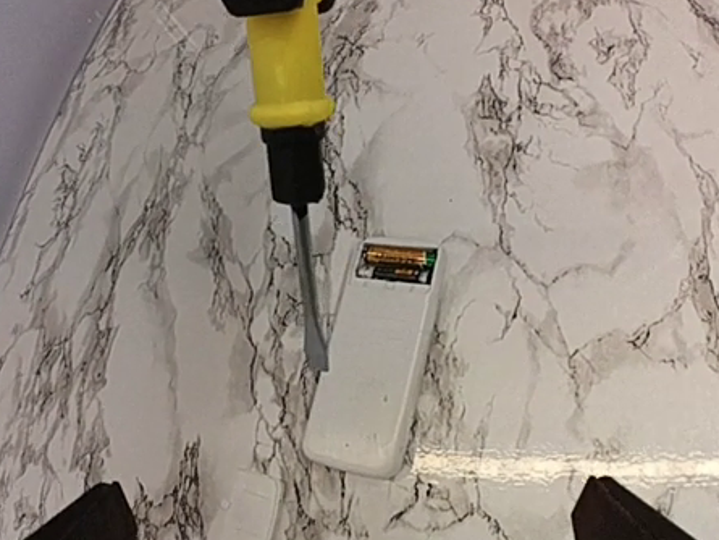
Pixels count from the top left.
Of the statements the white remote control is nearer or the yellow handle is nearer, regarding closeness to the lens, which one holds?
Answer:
The yellow handle is nearer
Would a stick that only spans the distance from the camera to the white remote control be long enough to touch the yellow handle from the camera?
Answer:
Yes
